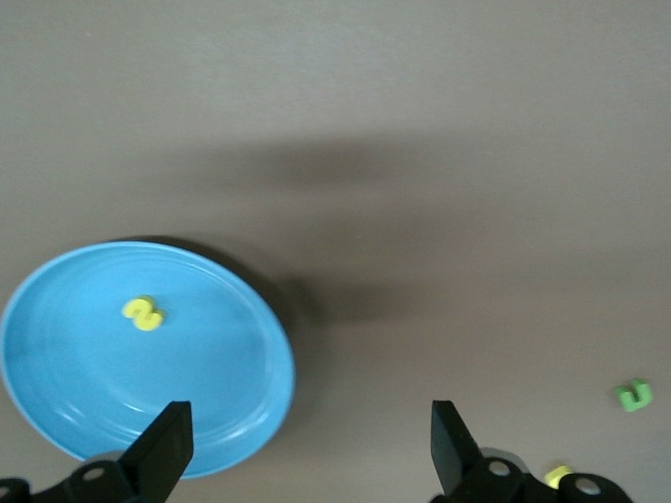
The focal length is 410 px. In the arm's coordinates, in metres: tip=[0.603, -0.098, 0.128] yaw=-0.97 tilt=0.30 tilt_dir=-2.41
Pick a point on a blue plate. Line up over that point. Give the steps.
Blue plate: at (89, 377)
Spot straight below the gripper: (316, 272)
Error right in the picture ≈ -0.173 m
Error up in the picture ≈ -0.075 m
Picture right, in the arm's axes = (cos(yaw), sin(yaw)) = (cos(-0.97), sin(-0.97)) = (0.565, -0.825)
Picture up, in the arm's axes = (-sin(yaw), cos(yaw)) = (0.825, 0.565)
Move = error right · picture right + error up · picture up = -0.173 · (0.565, -0.825) + (-0.075) · (0.825, 0.565) = (-0.160, 0.100) m
Target = tip + move = (0.603, -0.098) + (-0.160, 0.100) = (0.443, 0.002) m
Length of the move = √((-0.160)² + 0.100²) = 0.189 m
Lined up to begin with (within 0.02 m)? 0.189 ≥ 0.02, so no
